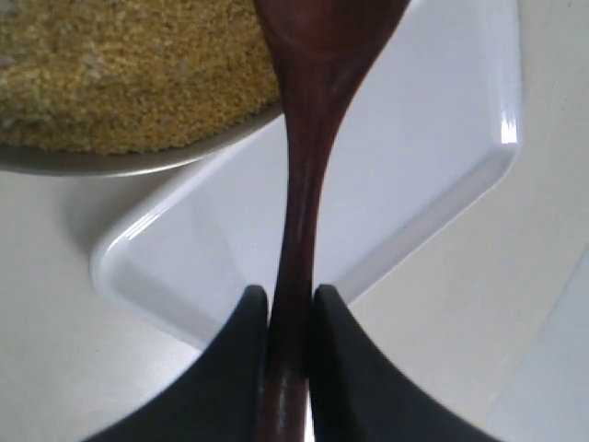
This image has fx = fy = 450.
Operator: Which one is closer up, the spot at pixel (423, 262) or the spot at pixel (183, 177)?
Robot: The spot at pixel (183, 177).
Operator: What's the camera's distance to the spot at pixel (126, 35)?
Robot: 11.4 centimeters.
Operator: Between the spot at pixel (423, 262) and the spot at pixel (126, 35), what's the distance?
Robot: 32.6 centimeters.
Operator: checking depth order, the spot at pixel (45, 145) or the spot at pixel (189, 274) nearer the camera?
Robot: The spot at pixel (45, 145).
Operator: Guess how far the spot at pixel (373, 138) is from the lens.
Robot: 26.5 centimeters.
